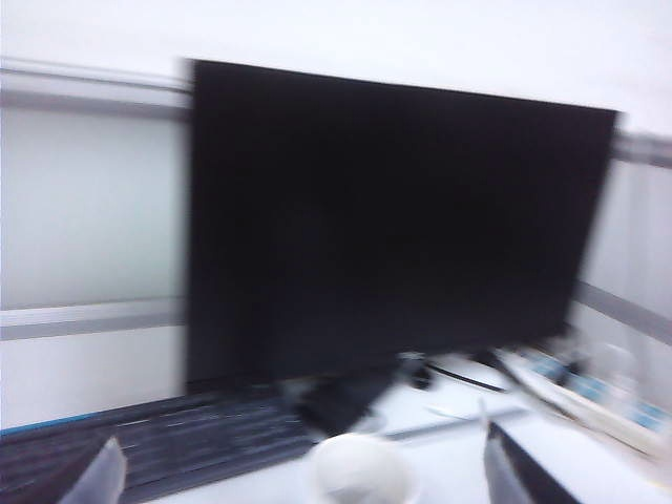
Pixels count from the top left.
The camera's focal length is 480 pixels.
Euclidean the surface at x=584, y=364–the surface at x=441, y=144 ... 555 mm.
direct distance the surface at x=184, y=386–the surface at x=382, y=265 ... 244 mm.
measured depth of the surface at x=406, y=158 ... 501 mm.
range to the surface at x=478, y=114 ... 520 mm.
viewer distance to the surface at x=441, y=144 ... 513 mm.
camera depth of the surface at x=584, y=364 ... 843 mm.
